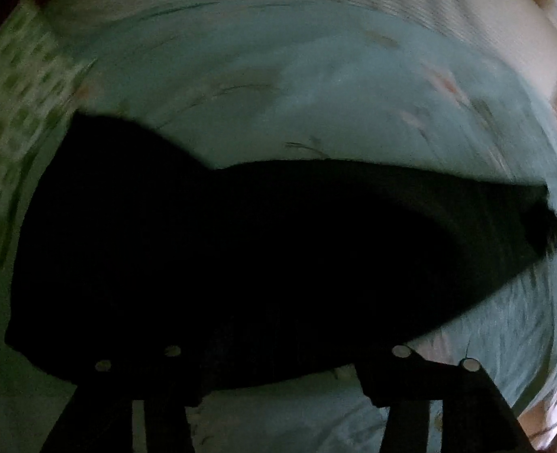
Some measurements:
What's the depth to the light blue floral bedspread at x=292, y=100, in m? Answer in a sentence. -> Relative to the camera, the light blue floral bedspread at x=292, y=100 sits at a depth of 0.268 m.
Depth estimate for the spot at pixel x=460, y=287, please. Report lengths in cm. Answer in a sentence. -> From the viewpoint of this photo, the spot at pixel x=460, y=287 is 20.4 cm away.
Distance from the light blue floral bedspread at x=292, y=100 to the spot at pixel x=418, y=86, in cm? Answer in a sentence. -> The light blue floral bedspread at x=292, y=100 lies at a distance from the spot at pixel x=418, y=86 of about 22.3 cm.
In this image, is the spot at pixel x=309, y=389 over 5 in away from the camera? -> yes
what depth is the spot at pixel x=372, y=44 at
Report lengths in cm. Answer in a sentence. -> In this image, the depth of the spot at pixel x=372, y=44 is roughly 30.0 cm.
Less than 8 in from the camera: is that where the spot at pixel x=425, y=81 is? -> no
